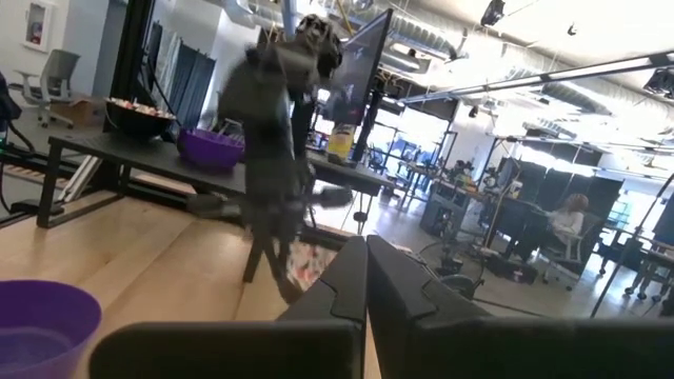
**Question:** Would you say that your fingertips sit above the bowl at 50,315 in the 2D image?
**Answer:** yes

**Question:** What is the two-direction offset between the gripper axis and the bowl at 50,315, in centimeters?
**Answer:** left by 27 centimeters / down by 16 centimeters

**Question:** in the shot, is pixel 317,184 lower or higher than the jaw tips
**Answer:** higher

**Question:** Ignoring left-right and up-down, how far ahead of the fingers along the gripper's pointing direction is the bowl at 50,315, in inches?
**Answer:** 6 inches

